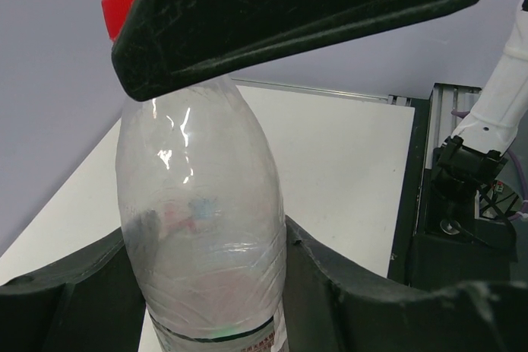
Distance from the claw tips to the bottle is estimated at 4 cm.
